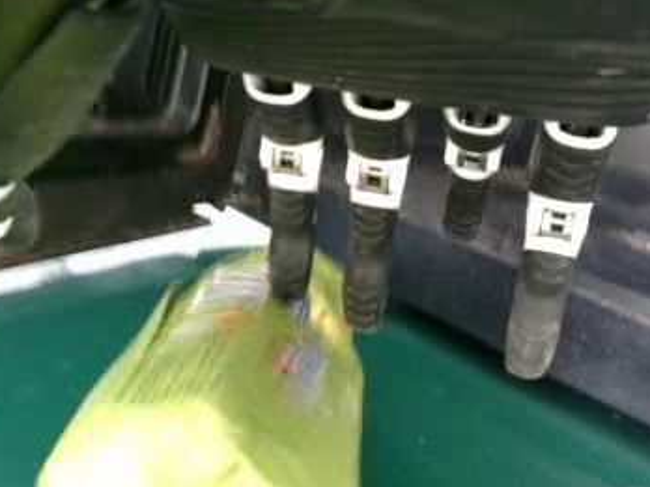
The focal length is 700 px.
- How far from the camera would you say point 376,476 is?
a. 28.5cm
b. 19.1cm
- b
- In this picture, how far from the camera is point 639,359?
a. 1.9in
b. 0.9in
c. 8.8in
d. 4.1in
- c
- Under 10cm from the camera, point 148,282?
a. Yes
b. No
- b
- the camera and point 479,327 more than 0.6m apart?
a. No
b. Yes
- a
